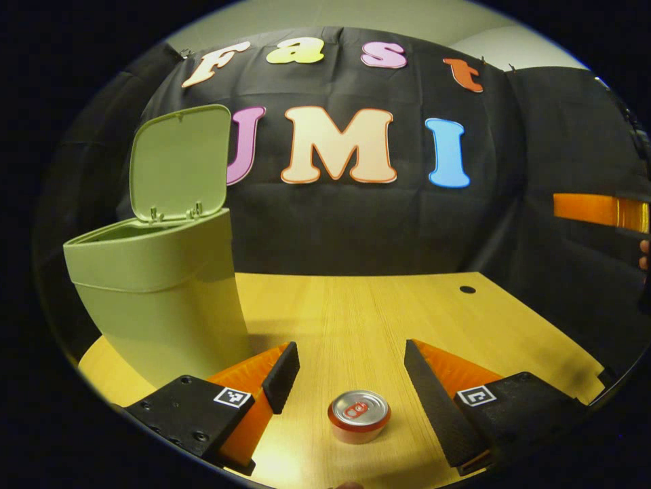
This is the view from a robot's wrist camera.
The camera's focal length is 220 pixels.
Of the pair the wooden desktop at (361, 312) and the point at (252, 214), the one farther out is the point at (252, 214).
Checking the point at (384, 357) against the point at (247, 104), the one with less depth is the point at (384, 357).
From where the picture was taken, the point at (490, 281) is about 0.56 metres away.
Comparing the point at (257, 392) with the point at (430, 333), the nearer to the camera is the point at (257, 392).
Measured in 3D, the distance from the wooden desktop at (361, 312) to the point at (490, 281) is 0.48 metres.
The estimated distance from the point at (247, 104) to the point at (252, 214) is 0.43 metres.
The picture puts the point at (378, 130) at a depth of 0.57 metres.
